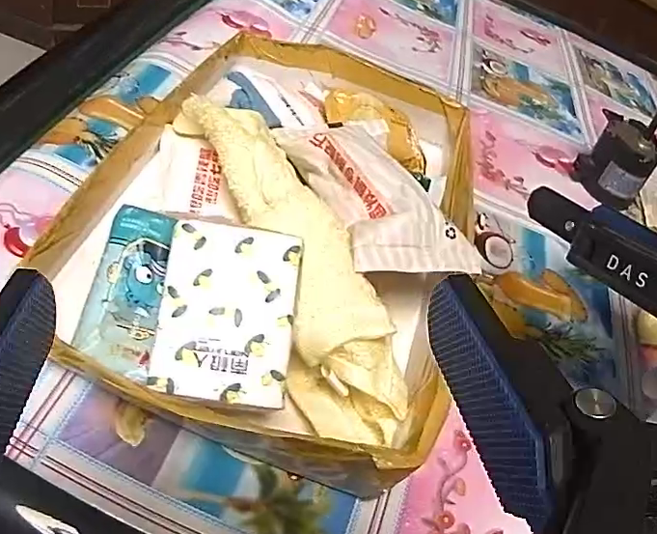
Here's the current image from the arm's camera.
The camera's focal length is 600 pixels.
Compute the depth of pixel [179, 314] in camera coordinates. In millimetres, please.
Answer: 228
Distance from camera to pixel [535, 285]: does it exceed 690 mm? Yes or no?
Answer: No
Between pixel [527, 484] and pixel [4, 4], how much farther out is the latter? In millimetres, please.
Answer: 1407
Checking: how far is pixel [4, 4] from pixel [535, 285]? In millimetres, please.
Answer: 1759
